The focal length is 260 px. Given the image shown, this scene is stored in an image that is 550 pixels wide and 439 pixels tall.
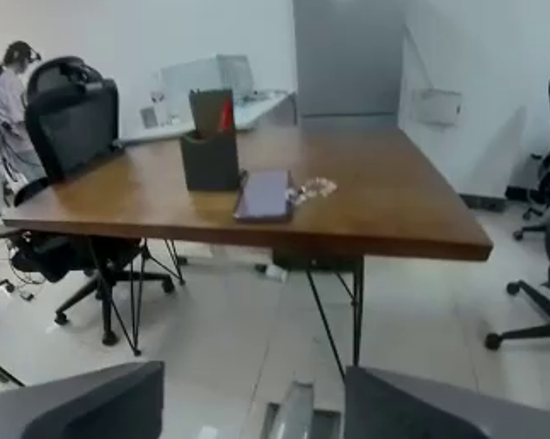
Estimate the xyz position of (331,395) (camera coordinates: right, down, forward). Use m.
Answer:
(0.204, 0.600, 0.765)

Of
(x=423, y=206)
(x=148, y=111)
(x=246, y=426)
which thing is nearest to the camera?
(x=423, y=206)

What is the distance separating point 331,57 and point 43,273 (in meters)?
1.551

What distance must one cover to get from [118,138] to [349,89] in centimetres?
110.3

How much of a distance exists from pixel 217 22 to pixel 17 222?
1.827 meters

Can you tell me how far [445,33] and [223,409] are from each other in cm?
219.4

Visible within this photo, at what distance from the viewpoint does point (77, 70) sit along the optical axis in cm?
67.6

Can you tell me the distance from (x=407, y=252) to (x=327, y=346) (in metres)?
0.797

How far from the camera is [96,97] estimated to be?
0.770m

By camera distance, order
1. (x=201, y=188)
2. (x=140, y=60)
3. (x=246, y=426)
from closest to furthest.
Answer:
(x=201, y=188) → (x=246, y=426) → (x=140, y=60)

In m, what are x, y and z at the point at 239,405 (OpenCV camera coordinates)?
(-0.113, 0.636, 0.745)

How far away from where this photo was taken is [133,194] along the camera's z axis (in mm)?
463

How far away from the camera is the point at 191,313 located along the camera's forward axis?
110.3cm

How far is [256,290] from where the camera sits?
1.216 metres

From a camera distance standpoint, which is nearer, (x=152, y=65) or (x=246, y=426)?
(x=246, y=426)

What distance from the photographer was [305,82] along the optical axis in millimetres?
1194

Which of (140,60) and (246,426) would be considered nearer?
(246,426)

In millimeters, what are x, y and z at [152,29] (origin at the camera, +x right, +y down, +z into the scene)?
(-916, -1504, 1640)

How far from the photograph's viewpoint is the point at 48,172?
2.044 ft

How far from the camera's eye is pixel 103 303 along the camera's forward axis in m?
0.967

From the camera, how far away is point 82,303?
114.9cm

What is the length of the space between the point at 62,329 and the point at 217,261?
913 mm
